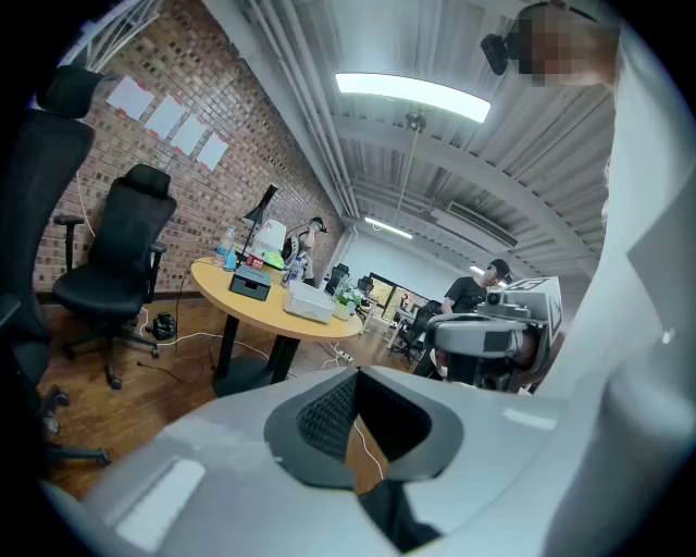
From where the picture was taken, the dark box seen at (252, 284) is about 0.6 meters away.
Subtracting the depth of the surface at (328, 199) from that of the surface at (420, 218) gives -0.4 meters.
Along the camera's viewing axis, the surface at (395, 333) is 2.8 meters out.
